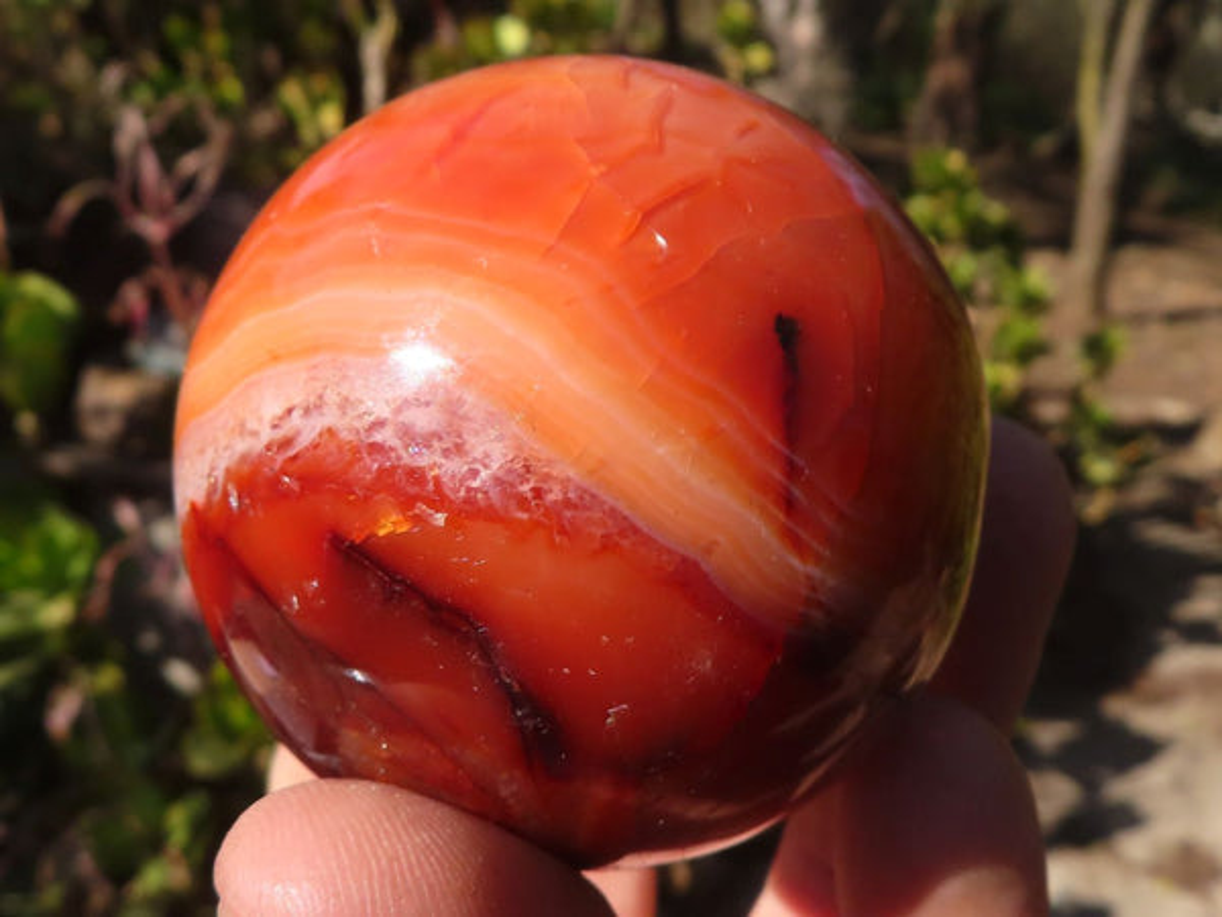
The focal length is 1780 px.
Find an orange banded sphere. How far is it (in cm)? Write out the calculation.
Pixel: (579, 455)
Edge pixels: (182, 394), (976, 516)
Size in the image = √((976 − 182)² + (516 − 394)²) = 803 px
Real size ≈ 5.7 cm
Depth = focal length × real size ÷ size in the image = 1780 × 5.7 ÷ 803 = 12.6 cm
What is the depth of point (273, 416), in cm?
12.7
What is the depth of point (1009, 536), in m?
0.164
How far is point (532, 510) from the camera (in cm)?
12.2
